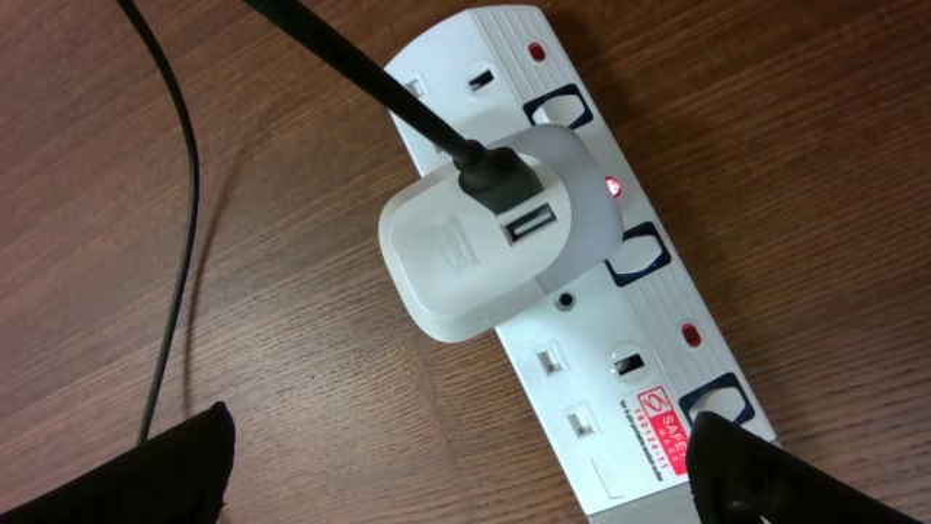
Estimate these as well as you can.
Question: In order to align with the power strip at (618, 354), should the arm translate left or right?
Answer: right

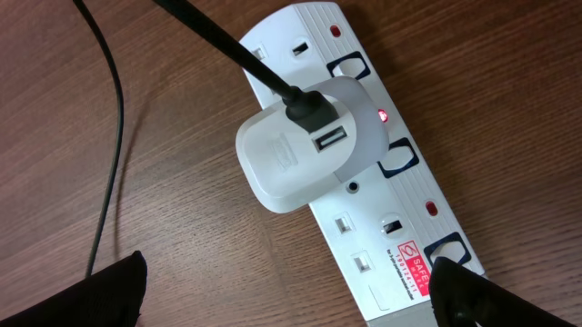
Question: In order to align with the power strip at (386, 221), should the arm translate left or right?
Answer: right

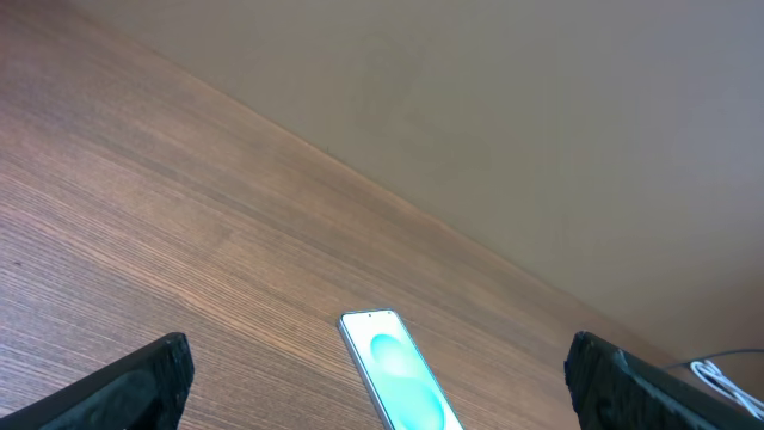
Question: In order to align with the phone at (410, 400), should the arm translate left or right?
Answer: right

